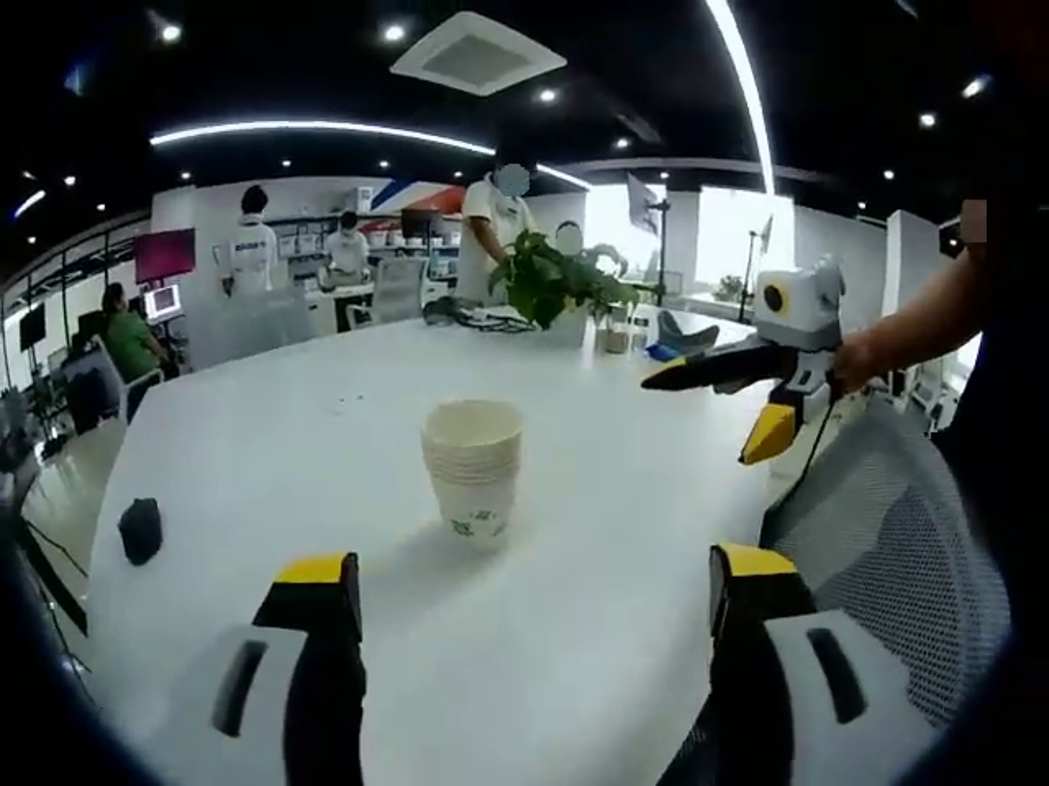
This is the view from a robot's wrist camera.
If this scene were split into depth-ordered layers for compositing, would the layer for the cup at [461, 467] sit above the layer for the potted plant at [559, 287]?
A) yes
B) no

A) yes

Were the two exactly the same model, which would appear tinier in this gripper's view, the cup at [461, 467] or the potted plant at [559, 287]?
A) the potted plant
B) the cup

A) the potted plant

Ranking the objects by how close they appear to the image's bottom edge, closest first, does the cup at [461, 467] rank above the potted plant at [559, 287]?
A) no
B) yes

B) yes

